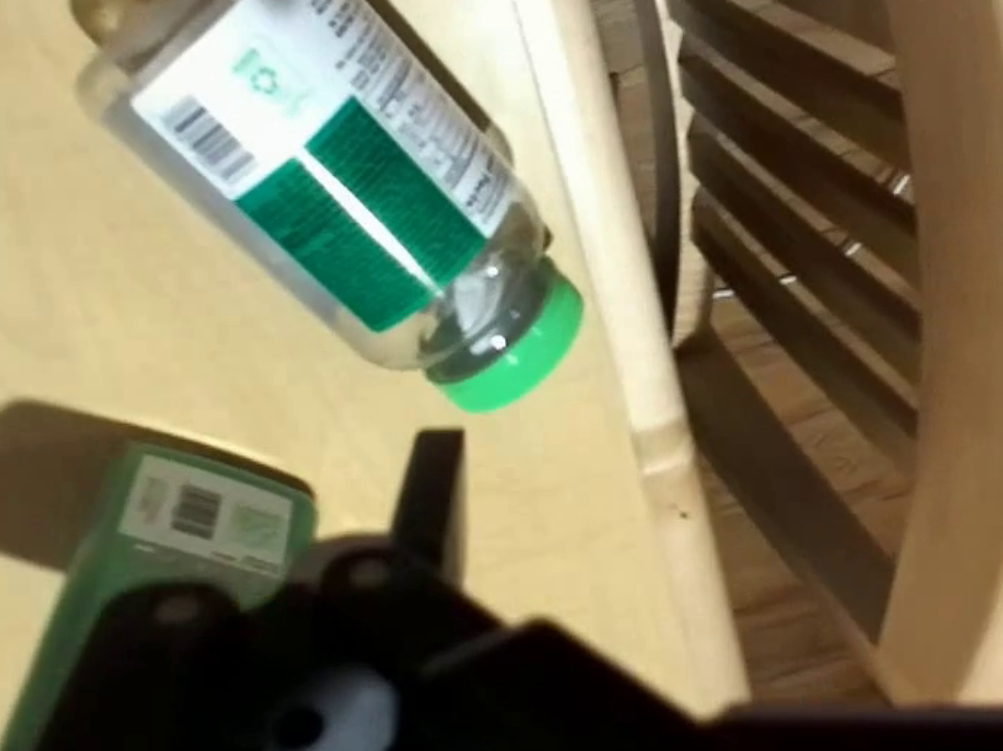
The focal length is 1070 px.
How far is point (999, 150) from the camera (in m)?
0.303
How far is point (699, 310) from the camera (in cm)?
70.4
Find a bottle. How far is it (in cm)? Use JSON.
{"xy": [255, 79], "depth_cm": 27.8}
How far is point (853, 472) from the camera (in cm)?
158.6
